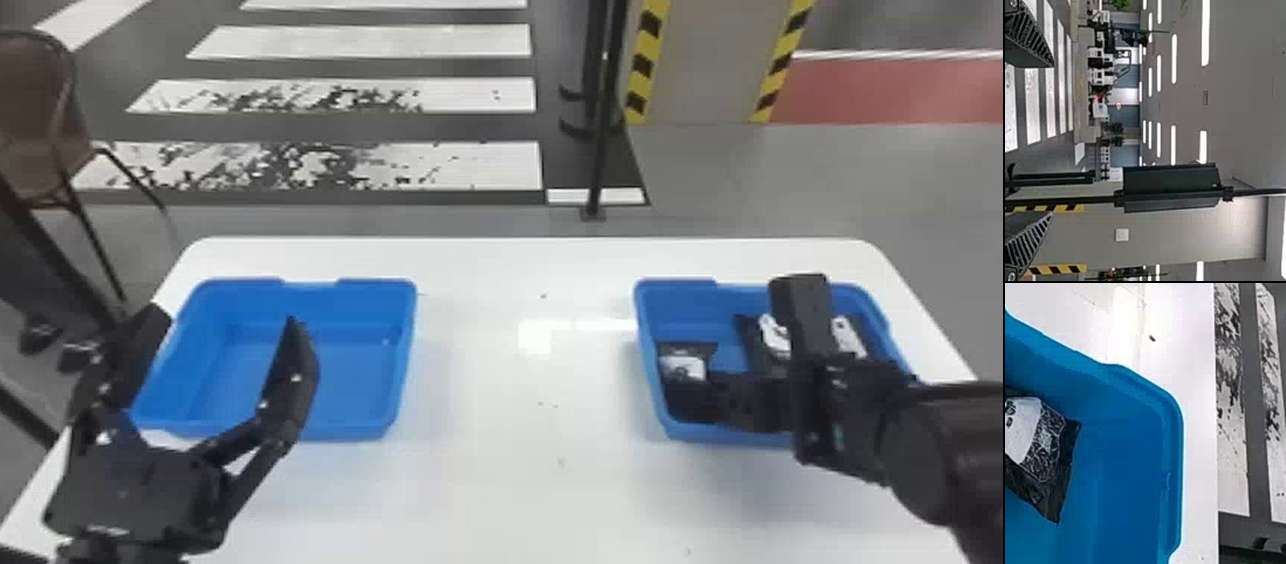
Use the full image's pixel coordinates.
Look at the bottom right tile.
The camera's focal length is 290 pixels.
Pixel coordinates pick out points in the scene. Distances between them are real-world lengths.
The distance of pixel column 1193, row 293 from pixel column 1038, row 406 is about 14.8 inches.
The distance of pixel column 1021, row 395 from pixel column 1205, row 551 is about 11.3 inches.
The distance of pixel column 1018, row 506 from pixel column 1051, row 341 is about 4.8 inches.
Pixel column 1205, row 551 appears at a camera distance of 14.3 inches.
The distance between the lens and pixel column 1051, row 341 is 7.1 inches.
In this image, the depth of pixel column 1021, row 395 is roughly 8.1 inches.
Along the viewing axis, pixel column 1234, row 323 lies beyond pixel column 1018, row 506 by 88.9 inches.
